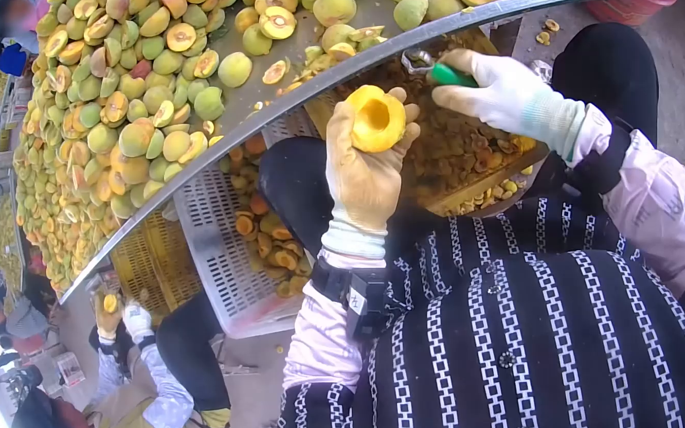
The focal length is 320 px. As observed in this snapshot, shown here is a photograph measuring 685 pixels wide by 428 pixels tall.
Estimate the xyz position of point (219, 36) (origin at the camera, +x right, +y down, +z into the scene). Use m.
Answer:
(-0.245, -0.356, 0.519)

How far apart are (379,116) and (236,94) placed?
1.065 feet

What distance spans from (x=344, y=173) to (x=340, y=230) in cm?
5.7

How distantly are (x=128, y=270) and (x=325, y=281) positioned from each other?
1.20 meters

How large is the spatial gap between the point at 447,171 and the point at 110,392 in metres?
1.20

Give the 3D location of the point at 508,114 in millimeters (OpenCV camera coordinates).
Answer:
(132, -84, 222)

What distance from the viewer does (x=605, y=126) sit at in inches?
6.96

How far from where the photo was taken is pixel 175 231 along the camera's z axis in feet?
3.37

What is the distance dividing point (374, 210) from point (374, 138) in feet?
0.23

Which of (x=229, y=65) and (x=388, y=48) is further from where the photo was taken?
(x=229, y=65)

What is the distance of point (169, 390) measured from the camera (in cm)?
64.9

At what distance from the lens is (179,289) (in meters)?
0.96

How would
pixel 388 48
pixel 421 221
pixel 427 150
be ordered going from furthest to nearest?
pixel 427 150 > pixel 421 221 > pixel 388 48

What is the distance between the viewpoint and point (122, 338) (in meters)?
0.85

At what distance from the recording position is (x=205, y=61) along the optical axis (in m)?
0.50

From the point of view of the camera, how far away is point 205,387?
0.71 meters

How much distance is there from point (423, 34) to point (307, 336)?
36.1cm

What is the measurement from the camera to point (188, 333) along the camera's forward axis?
2.146 ft

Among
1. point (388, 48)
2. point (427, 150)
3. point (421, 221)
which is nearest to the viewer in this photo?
point (388, 48)

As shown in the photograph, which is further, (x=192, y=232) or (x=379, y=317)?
(x=192, y=232)

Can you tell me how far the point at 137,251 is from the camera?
115.8cm

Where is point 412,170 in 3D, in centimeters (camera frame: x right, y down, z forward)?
(16.1, -10.3, 71.4)
